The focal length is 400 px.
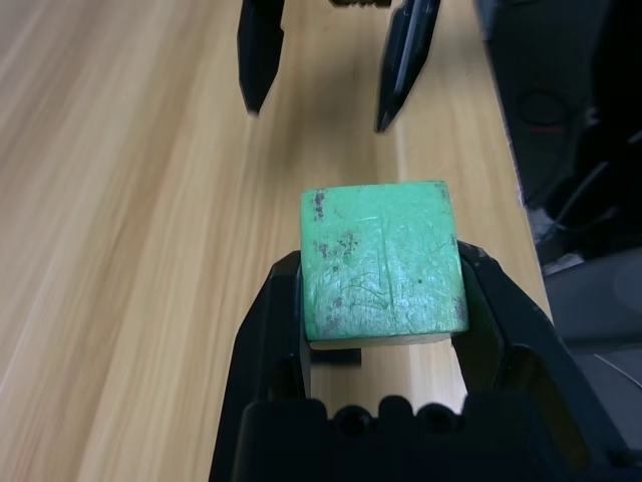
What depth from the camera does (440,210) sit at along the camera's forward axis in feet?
0.355

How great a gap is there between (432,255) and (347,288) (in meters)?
0.024

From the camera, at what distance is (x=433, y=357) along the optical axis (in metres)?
0.259

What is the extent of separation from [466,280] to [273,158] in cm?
28.7

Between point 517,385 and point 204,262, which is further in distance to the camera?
point 204,262

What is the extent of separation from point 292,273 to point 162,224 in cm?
27.6

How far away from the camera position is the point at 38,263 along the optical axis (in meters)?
0.338

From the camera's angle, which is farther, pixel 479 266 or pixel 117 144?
pixel 117 144

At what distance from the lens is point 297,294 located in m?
0.099

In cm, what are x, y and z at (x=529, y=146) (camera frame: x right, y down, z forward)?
(56.2, -26.4, 107.0)

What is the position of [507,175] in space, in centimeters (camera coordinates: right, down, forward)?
(14.6, -5.4, 31.1)

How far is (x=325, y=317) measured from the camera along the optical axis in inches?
3.97

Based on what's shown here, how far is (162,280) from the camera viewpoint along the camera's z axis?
1.050 feet

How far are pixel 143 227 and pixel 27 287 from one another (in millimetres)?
105

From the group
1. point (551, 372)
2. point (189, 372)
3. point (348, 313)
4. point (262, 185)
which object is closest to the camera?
point (551, 372)

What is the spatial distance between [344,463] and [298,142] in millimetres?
336

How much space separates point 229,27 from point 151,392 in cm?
40.5

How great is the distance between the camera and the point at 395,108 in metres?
0.196

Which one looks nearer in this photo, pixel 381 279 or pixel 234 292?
pixel 381 279

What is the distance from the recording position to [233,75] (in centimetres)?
42.5

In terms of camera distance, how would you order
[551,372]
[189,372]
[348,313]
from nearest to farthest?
[551,372]
[348,313]
[189,372]

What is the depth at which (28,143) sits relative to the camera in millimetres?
404

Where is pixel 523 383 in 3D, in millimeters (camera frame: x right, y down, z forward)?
(41, 29, 81)
